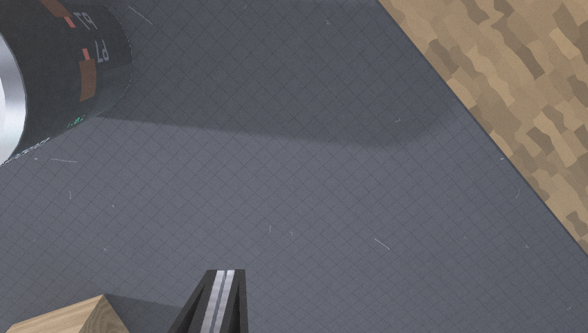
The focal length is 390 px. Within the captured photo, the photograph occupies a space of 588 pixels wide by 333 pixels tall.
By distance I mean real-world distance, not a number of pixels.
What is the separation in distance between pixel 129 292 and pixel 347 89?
0.22 metres

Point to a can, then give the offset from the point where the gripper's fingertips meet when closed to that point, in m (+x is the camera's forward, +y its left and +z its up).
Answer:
(57, 69), offset (0.054, 0.076, 0.069)

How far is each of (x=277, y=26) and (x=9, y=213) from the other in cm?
22.0

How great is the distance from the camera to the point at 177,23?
224mm

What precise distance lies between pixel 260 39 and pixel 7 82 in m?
0.13

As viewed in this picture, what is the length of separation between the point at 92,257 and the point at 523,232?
1.024 feet

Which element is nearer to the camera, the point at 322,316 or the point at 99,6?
the point at 99,6

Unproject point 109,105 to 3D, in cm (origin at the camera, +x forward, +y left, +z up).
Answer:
(22.5, 10.7, 3.5)

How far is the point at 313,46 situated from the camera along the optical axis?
23.1cm

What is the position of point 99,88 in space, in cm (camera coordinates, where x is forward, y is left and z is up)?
(19.0, 9.5, 3.8)

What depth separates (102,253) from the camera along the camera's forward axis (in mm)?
279

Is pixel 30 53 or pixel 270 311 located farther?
pixel 270 311

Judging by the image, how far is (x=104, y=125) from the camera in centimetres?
24.5

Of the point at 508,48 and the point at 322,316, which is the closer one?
the point at 322,316

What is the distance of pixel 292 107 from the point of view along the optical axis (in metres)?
0.24

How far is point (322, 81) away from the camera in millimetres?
238

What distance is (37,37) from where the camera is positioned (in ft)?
0.47

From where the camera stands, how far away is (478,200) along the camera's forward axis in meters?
0.27
